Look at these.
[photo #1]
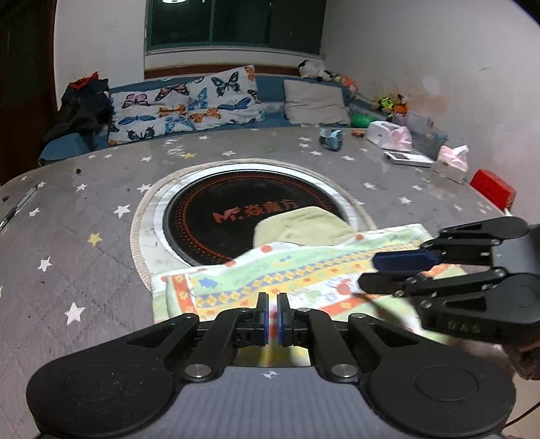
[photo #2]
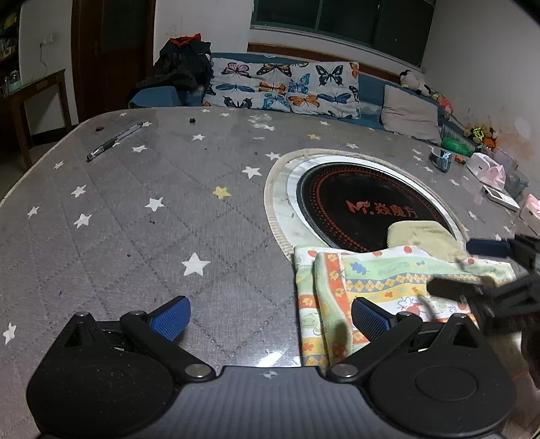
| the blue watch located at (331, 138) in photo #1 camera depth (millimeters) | 513 |
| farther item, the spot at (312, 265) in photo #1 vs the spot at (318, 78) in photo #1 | spot at (318, 78) in photo #1 |
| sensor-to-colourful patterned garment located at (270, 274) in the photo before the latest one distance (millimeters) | 212 |
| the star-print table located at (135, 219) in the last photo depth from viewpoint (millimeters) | 235 |
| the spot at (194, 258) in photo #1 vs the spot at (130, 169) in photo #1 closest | spot at (194, 258) in photo #1 |
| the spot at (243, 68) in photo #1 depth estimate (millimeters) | 1659 |
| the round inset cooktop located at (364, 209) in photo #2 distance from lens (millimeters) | 306 |
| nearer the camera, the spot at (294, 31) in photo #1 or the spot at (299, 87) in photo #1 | spot at (299, 87) in photo #1 |
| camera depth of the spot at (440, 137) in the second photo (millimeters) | 1734 |
